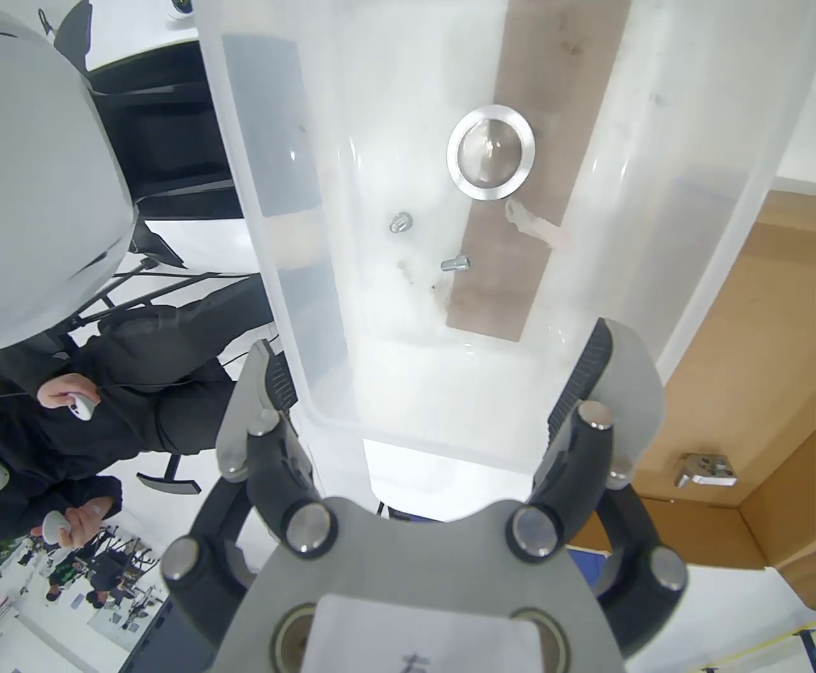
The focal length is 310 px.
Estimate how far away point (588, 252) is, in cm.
20.8
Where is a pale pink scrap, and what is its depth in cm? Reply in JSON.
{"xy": [535, 226], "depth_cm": 20.5}
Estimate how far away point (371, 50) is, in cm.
16.6
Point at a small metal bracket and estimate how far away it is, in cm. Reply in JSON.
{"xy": [704, 469], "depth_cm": 26.7}
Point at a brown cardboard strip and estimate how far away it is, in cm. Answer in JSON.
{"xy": [510, 267], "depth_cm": 22.3}
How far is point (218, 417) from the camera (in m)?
0.835
